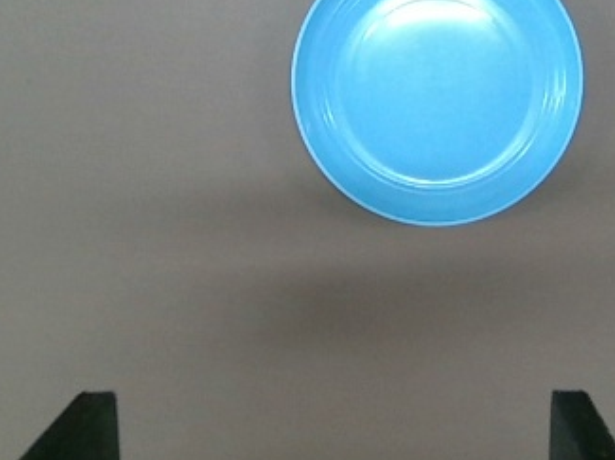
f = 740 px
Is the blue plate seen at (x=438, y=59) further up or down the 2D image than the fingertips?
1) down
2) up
2)
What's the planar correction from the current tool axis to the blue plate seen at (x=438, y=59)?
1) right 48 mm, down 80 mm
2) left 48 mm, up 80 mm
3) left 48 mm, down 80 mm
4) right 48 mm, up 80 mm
4)
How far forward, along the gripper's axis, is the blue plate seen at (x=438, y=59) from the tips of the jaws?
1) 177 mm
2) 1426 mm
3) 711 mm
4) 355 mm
4)
